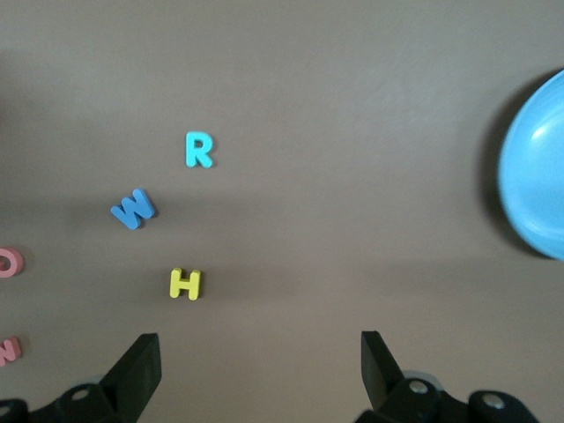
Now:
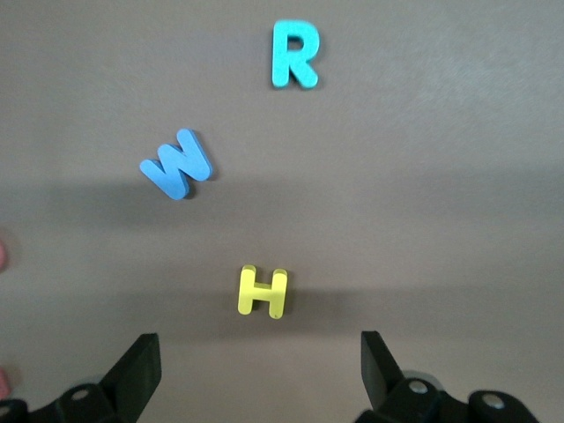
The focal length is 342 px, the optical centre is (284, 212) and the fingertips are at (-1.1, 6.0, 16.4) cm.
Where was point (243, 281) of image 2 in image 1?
[173, 278]
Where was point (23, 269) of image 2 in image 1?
[34, 272]
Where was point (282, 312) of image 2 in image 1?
[197, 295]
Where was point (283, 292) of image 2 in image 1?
[197, 283]
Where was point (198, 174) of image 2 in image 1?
[145, 215]
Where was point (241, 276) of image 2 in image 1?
[171, 275]
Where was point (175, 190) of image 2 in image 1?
[132, 224]
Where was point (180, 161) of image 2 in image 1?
[134, 207]
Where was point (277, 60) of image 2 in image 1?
[188, 152]
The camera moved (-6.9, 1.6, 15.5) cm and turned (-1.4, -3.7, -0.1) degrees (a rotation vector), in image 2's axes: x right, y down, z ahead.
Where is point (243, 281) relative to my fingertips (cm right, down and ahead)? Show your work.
Match in image 1: (173, 278)
Lens distortion: small
Corrected for the turn = (173, 278) rotated by (1.4, 3.7, 0.1) degrees = (197, 268)
Shift in x = 197 - 243 = -46 px
Pixels from centre = 197 - 284 = -87 px
Depth = (focal length * move right - pixels from centre * move ahead) / shift = (342 * (-6.9) - (-87) * 15.5) / (-46) = (-2359.8 - (-1348.5)) / (-46) = -1011.3 / (-46) = 22.0 cm
Right of the camera = (x - centre x) * depth / focal length = (243 - 284) * 22.0 / 342 = -2.6 cm
Down from the camera = (y - centre y) * depth / focal length = (281 - 212) * 22.0 / 342 = 4.4 cm
Offset = (right, down, depth) - fingertips = (-2.6, 4.4, 22.0) - (-1.1, 6.0, 16.4) = (-1.5, -1.6, 5.6) cm
Between the fingers? no
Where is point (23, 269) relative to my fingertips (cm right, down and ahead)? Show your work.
Match in image 1: (34, 272)
Lens distortion: small
Corrected for the turn = (34, 272) rotated by (1.4, 3.7, 0.1) degrees = (67, 261)
Shift in x = 67 - 23 = 44 px
Pixels from centre = 67 - 284 = -217 px
Depth = (focal length * move right - pixels from centre * move ahead) / shift = (342 * (-6.9) - (-217) * 15.5) / 44 = (-2359.8 - (-3363.5)) / 44 = 1003.7 / 44 = 22.8 cm
Right of the camera ≈ -17.6 cm
Down from the camera ≈ 3.8 cm
Offset = (right, down, depth) - fingertips = (-17.6, 3.8, 22.8) - (-1.1, 6.0, 16.4) = (-16.5, -2.2, 6.4) cm
Between the fingers? no
